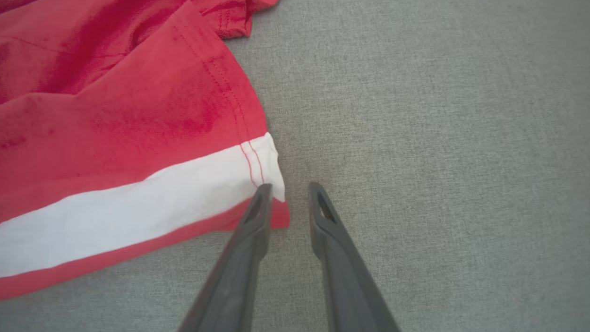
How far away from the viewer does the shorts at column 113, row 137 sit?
Approx. 0.156 m

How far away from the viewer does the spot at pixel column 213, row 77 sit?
Approx. 0.151 m

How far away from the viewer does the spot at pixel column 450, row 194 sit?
Approx. 0.146 m

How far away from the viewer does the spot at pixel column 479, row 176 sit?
Approx. 0.148 m

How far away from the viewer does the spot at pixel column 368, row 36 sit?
Approx. 0.183 m

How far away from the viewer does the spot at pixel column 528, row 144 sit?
Approx. 0.153 m

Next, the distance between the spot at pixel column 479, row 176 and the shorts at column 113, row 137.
Approx. 0.245 m

